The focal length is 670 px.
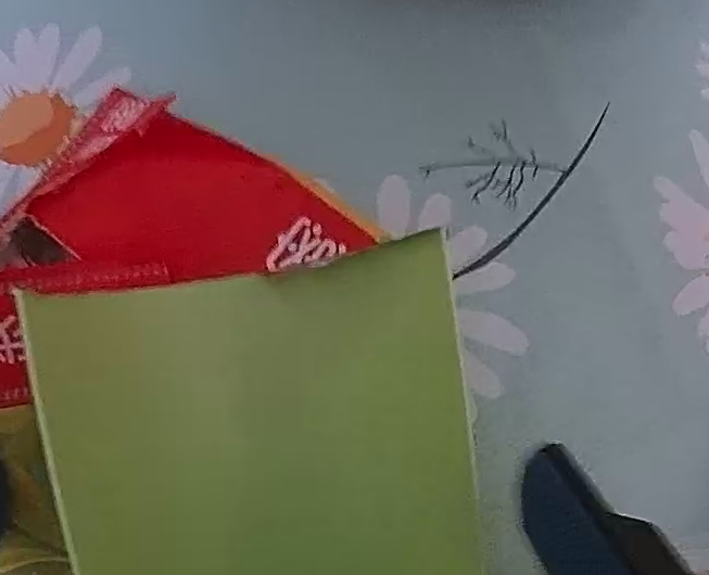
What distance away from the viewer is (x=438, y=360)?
119 mm

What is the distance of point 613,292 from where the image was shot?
0.157 metres

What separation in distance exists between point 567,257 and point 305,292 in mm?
68

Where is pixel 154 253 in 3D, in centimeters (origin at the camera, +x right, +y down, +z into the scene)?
(-4.1, -0.7, 13.4)

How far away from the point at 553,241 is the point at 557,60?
0.052 metres

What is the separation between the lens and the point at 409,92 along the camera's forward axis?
0.532 ft

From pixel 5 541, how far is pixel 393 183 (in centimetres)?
11.4

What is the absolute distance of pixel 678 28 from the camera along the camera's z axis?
0.178 m

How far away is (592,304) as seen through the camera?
6.15 inches

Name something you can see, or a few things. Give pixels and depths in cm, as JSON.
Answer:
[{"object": "red wrapper", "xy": [155, 215], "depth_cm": 13.4}]

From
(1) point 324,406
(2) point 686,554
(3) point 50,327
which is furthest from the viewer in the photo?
(2) point 686,554

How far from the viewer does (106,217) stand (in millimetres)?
130

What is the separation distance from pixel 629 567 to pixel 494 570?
0.068 meters

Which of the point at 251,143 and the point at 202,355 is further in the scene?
the point at 251,143

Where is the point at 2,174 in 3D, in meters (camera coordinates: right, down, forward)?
(-0.086, -0.028, 0.147)

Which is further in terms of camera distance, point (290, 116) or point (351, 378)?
point (290, 116)

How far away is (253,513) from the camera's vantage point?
0.116m

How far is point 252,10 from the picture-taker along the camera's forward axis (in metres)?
0.163
